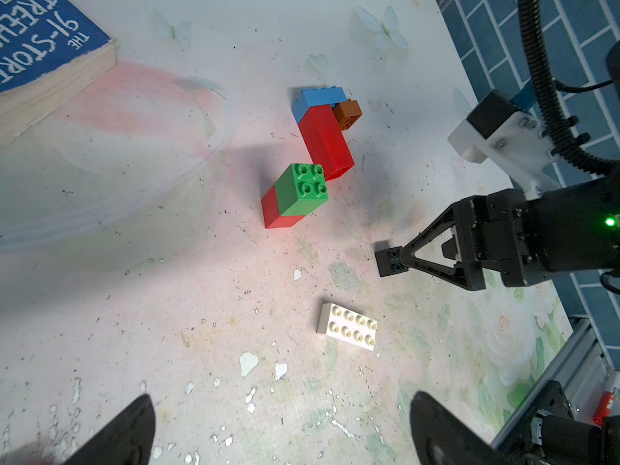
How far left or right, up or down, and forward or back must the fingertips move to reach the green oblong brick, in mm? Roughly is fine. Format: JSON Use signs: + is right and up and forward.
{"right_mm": 15, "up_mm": 33, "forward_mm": 159}

